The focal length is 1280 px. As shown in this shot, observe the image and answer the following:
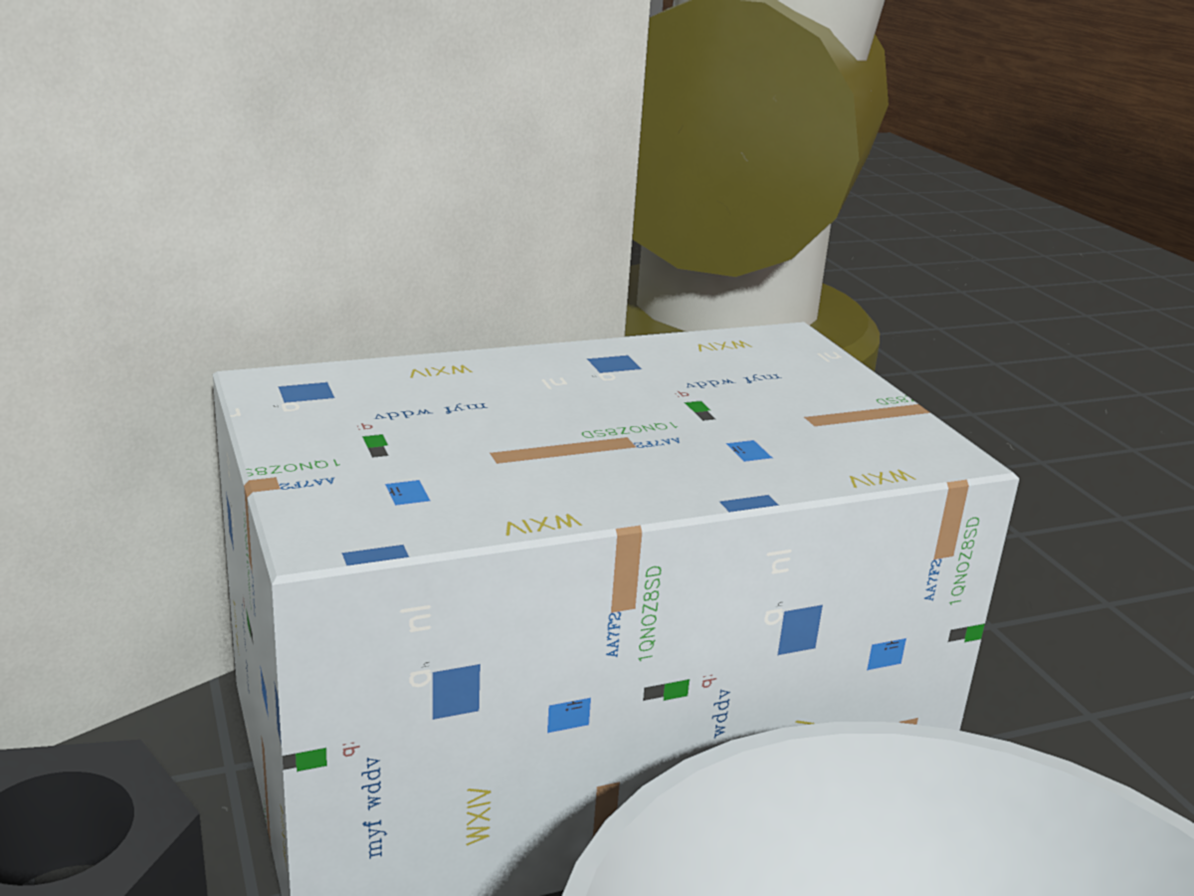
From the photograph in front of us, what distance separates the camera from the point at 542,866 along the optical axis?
0.213 m

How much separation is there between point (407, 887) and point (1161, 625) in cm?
19.6

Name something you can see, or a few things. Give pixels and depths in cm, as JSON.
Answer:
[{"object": "box", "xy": [576, 585], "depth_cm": 19.0}]

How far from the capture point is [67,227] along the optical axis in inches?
8.21

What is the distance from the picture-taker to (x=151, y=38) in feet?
0.679

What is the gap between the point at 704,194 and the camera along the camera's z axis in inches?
13.11

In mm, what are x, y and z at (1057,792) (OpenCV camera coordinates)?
(72, 54, 200)

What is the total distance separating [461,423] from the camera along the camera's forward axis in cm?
21.7

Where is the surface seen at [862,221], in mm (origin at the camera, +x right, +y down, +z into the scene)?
(126, -107, 604)

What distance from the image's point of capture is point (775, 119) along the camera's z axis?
0.320 m

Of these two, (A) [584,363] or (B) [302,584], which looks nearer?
(B) [302,584]

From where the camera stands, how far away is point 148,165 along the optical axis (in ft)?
0.703

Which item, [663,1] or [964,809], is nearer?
[964,809]

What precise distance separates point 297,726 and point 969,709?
0.152m

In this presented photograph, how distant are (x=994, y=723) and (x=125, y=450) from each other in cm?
18.2

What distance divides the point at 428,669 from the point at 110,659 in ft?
0.297

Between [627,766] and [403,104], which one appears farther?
[403,104]

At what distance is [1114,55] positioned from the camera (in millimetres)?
2874
